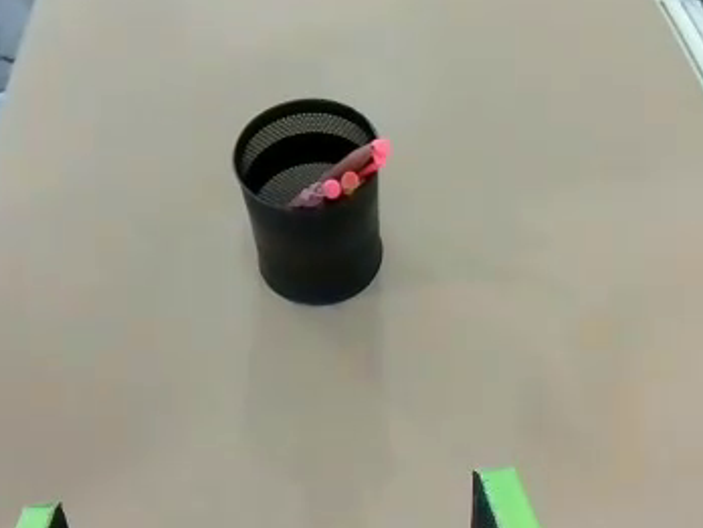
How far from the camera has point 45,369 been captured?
1.460ft

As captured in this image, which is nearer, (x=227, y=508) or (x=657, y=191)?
(x=227, y=508)

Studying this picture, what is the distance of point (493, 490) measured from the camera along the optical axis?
0.129 meters

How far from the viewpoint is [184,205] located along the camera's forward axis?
0.513m

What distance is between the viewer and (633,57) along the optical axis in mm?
578

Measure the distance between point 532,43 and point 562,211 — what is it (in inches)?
6.96

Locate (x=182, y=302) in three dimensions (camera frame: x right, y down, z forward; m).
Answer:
(-0.110, 0.025, 0.468)

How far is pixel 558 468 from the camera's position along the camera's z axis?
0.398m

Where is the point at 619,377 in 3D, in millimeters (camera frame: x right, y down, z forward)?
(165, 67, 426)

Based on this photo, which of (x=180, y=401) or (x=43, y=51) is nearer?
(x=180, y=401)

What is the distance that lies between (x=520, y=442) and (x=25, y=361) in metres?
0.320

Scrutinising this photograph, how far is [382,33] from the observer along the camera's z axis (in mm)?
604

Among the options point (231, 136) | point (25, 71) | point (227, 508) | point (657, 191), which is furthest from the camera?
point (25, 71)

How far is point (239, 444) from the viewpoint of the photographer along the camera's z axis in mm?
415

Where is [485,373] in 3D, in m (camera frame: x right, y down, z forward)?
(0.082, 0.065, 0.433)

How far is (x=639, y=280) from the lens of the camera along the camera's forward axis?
0.462 metres

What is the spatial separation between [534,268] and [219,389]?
0.709ft

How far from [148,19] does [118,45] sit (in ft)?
0.138

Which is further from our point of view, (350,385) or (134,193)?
(134,193)

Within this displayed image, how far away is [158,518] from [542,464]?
22.2cm

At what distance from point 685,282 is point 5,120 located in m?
0.554

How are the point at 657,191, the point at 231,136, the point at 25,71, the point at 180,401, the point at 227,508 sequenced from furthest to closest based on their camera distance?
the point at 25,71, the point at 231,136, the point at 657,191, the point at 180,401, the point at 227,508

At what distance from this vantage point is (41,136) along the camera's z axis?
0.561 metres
